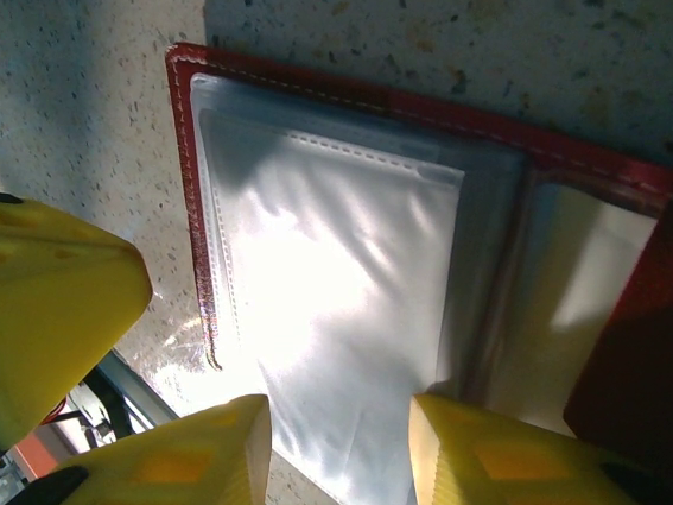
I want to know how far the spot at [584, 310] is from the camera. Report lengths in centimeters. 6.9 centimetres.
closest to cam between the spot at [335, 89] and the spot at [343, 389]? The spot at [335, 89].
what is distance of the spot at [332, 27] to the camera
Report lengths in centimeters. 8.1 centimetres.
How far away from the viewer does the spot at [392, 74] sit, in centimeters? 7.7 centimetres.
